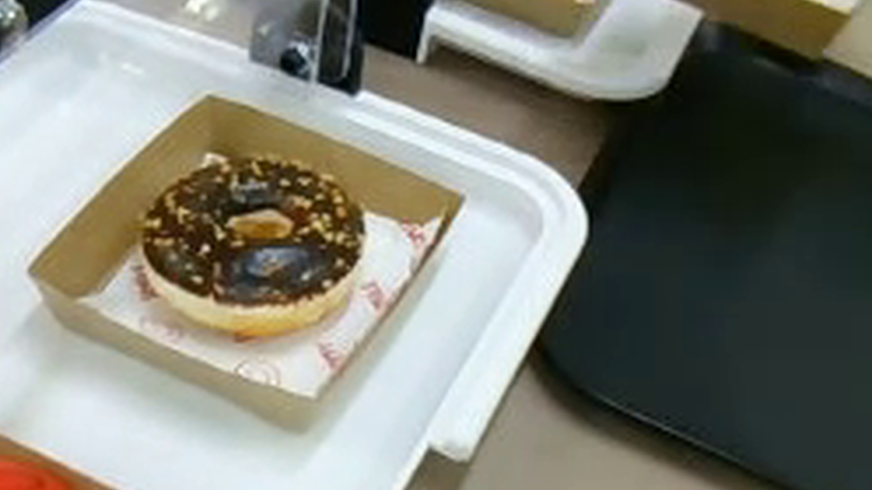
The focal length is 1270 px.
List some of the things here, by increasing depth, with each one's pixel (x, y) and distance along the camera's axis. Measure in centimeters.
1. brown cardboard box: [92, 246], 52.1 cm
2. chocolate frosted donut: [257, 246], 52.3 cm

